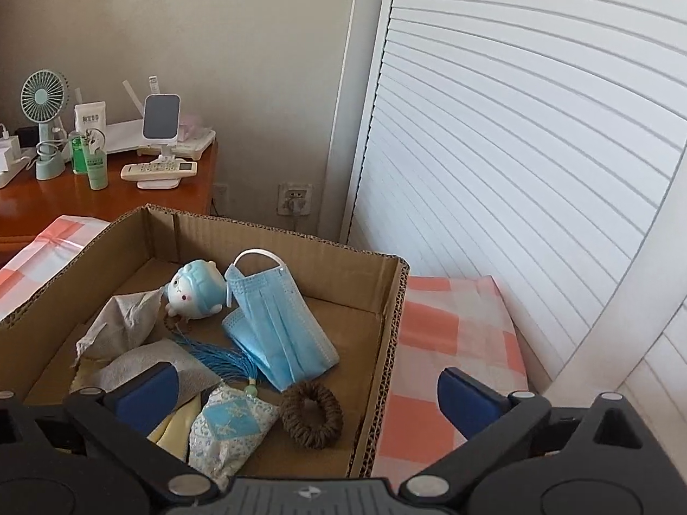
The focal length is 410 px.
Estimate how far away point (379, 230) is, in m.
0.820
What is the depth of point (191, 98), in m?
0.824
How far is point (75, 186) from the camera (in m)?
0.636
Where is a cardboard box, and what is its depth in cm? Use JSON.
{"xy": [354, 290], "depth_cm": 35.9}
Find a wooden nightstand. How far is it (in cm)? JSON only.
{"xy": [8, 217], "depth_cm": 54.5}
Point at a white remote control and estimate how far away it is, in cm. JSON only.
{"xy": [174, 168], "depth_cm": 65.7}
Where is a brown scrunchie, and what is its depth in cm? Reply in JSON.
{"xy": [324, 435], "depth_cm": 23.7}
